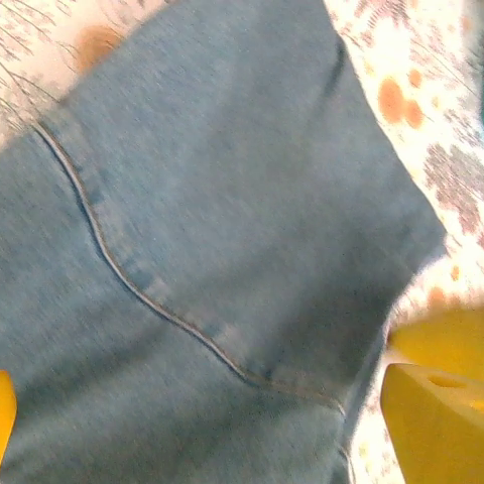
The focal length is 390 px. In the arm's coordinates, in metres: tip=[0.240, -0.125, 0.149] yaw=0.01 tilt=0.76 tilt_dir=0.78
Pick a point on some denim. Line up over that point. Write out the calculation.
Denim: pixel (205, 232)
Spot straight below the gripper: (77, 333)
Error right in the image ≈ 0.074 m
Error up in the image ≈ 0.045 m
Image right, in the arm's axes = (cos(yaw), sin(yaw)) = (cos(0.01), sin(0.01)) = (1.000, 0.010)
Image up, in the arm's axes = (-sin(yaw), cos(yaw)) = (-0.010, 1.000)
Move = error right × image right + error up × image up = 0.074 × (1.000, 0.010) + 0.045 × (-0.010, 1.000) = (0.074, 0.046) m
Goal = tip + move = (0.240, -0.125) + (0.074, 0.046) = (0.314, -0.079) m
Distance to move = √(0.074² + 0.046²) = 0.087 m
Lined up to begin with (within 0.02 m)? 0.087 ≥ 0.02, so no
